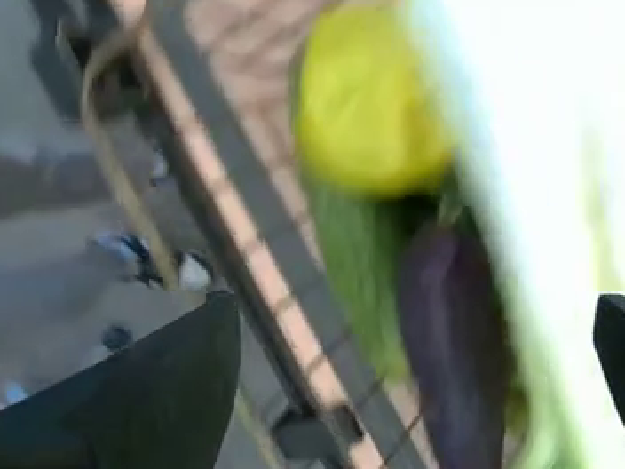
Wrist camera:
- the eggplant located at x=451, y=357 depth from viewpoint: 189 millimeters
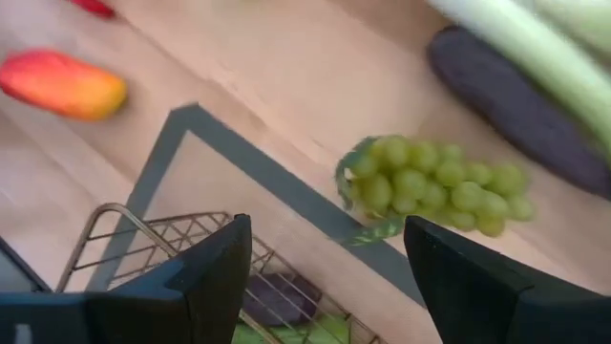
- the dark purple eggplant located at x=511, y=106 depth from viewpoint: 194 millimeters
